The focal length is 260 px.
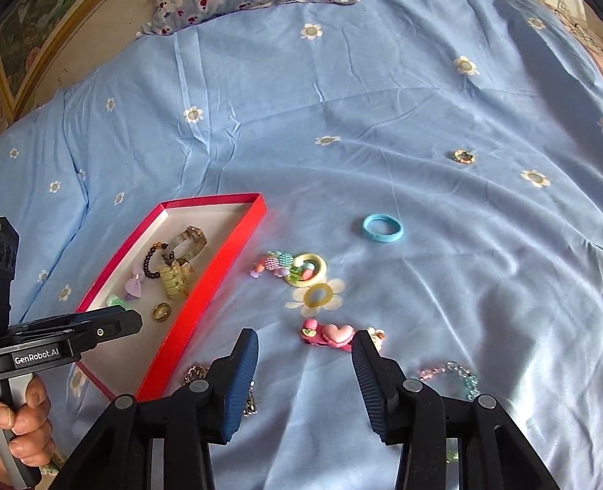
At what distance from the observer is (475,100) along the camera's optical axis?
35.5 centimetres

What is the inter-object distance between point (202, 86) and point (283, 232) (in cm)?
46.9

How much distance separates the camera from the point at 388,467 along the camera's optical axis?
9.9 cm

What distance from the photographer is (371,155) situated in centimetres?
34.2

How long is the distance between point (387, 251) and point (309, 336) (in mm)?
106

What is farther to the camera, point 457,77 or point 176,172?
point 176,172

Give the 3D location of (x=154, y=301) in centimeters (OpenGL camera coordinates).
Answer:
(-17.4, -6.3, -27.1)

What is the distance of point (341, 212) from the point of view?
0.931 feet

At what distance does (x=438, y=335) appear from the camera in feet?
0.51

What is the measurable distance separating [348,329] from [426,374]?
0.205 ft

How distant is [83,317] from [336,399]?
184 millimetres

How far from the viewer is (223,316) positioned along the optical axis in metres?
0.22

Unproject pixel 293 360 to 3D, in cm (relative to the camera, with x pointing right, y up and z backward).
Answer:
(-0.6, -8.1, -17.4)

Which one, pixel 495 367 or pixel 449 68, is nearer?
pixel 495 367

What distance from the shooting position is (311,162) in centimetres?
38.1

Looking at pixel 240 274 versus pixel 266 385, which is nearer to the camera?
pixel 266 385

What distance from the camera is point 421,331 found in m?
0.16

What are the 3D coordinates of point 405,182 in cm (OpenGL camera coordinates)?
(11.9, 7.4, -28.2)

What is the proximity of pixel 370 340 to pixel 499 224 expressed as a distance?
19.8cm

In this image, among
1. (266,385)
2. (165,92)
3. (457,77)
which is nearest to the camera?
(266,385)

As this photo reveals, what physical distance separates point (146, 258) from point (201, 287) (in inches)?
6.53

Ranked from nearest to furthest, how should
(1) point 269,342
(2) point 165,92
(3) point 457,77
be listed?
1. (1) point 269,342
2. (3) point 457,77
3. (2) point 165,92

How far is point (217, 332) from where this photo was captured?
21.2 cm
